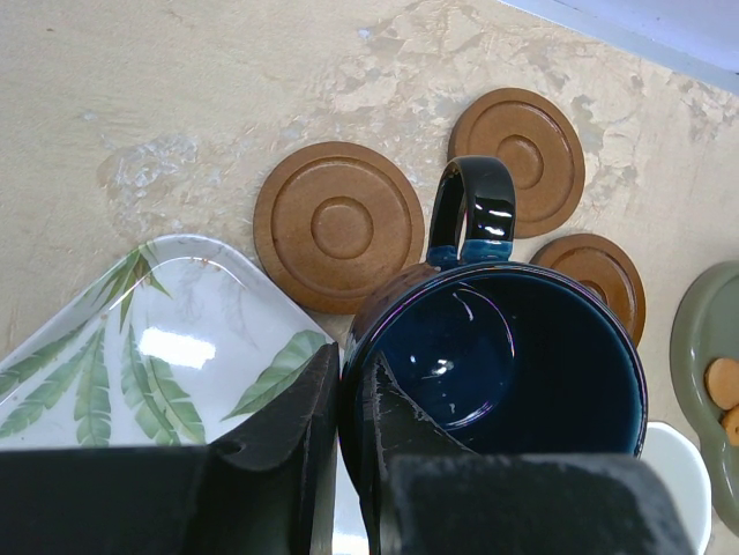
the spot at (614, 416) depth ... 0.138 meters
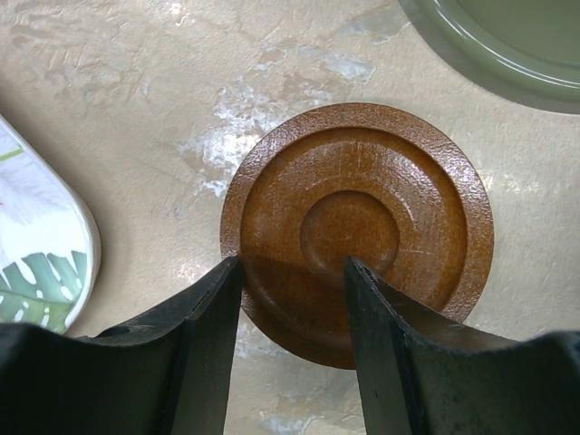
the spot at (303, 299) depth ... 0.156 meters
